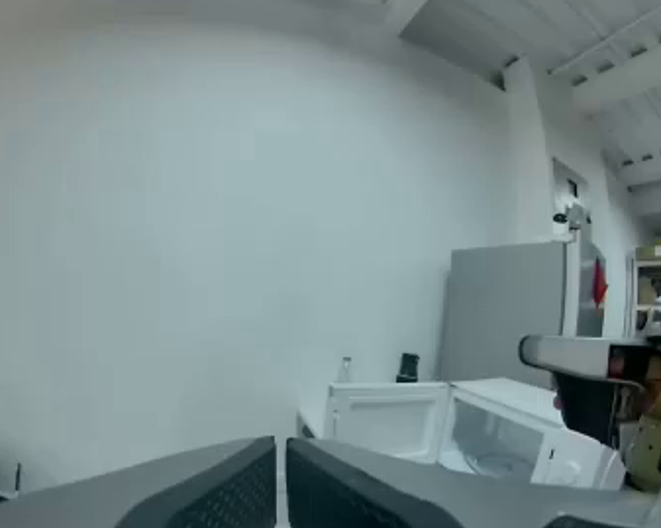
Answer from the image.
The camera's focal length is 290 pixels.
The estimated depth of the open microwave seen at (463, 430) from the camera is 79.3 centimeters.
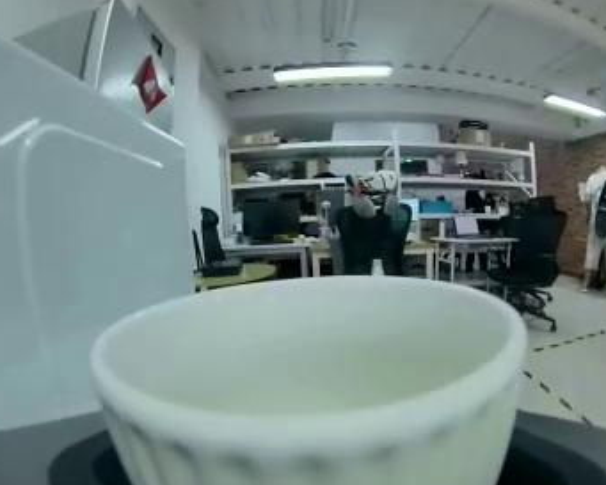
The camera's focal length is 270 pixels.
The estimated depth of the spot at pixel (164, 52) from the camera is 140.6 centimeters.
